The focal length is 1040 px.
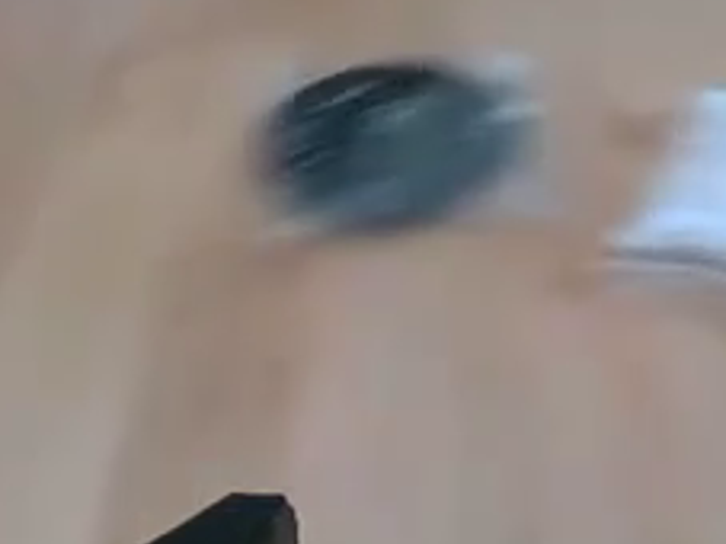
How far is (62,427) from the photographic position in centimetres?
29.0

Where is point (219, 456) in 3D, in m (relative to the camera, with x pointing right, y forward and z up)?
(-0.038, 0.284, -0.050)

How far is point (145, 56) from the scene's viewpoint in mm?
409

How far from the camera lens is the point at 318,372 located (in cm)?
30.4

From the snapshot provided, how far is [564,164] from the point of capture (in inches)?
14.60

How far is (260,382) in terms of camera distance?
0.989ft

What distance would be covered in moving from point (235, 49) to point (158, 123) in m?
0.052

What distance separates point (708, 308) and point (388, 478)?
121mm

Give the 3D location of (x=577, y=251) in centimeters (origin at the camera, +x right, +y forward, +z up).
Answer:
(7.2, 34.1, 0.7)

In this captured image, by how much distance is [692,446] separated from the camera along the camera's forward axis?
28.6 centimetres

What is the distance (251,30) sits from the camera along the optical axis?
1.388ft

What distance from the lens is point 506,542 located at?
26.5 centimetres

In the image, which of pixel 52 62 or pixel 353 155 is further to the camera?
pixel 52 62

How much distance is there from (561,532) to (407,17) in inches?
9.56

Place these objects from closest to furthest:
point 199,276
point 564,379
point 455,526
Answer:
point 455,526 < point 564,379 < point 199,276

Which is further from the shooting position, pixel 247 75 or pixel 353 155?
pixel 247 75

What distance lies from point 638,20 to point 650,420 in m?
0.211

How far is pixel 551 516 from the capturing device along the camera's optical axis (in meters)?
0.271

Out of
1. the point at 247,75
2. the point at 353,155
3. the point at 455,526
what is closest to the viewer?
the point at 455,526

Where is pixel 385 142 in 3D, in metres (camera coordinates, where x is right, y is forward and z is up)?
(0.009, 0.373, 0.046)

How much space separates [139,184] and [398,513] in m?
0.153

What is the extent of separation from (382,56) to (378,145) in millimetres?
58
